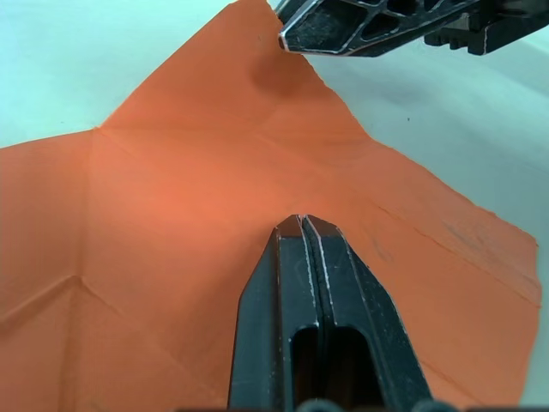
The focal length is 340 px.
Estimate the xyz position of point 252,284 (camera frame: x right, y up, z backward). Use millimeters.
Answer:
(-4, -16, -69)

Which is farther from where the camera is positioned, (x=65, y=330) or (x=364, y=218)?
(x=364, y=218)

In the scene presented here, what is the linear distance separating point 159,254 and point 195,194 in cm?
2.2

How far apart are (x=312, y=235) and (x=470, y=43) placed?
10.2 cm

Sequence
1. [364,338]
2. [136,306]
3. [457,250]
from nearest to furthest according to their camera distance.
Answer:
[364,338], [136,306], [457,250]

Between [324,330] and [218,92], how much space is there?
3.70 inches

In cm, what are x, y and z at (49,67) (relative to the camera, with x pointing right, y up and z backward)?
(-9.7, 5.9, -14.3)

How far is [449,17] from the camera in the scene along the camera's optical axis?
10.2 cm

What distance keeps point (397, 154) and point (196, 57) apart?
91 mm

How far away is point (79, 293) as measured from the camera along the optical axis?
0.266 feet

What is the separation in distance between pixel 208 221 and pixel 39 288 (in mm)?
44

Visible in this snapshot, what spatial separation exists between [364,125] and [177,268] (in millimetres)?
105

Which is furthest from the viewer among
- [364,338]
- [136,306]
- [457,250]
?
[457,250]

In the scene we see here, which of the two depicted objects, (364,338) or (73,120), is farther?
(73,120)

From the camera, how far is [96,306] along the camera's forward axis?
80 millimetres

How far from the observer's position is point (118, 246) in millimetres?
91

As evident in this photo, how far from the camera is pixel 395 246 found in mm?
112

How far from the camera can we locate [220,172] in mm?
109

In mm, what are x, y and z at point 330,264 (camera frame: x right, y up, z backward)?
(11, -12, -68)

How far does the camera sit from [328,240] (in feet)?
0.243

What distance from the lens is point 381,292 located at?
6.6 centimetres

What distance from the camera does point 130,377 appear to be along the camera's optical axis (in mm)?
73
